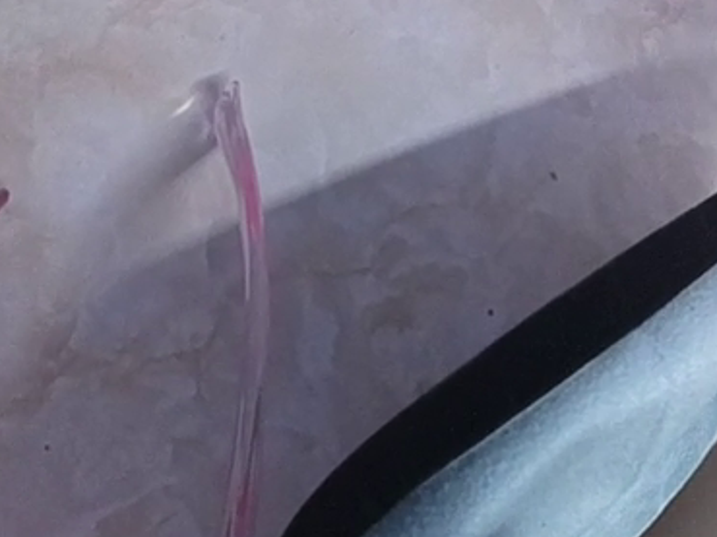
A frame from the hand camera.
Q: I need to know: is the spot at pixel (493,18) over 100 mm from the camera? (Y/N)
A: Y.
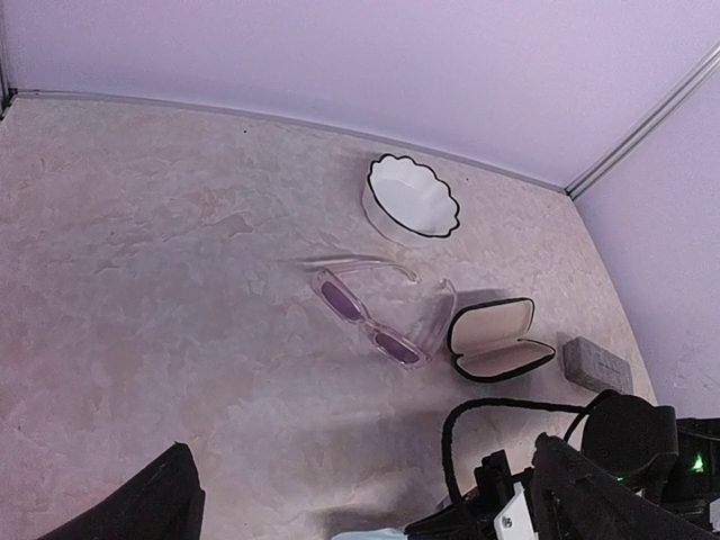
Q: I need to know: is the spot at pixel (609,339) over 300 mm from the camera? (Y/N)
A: Y.
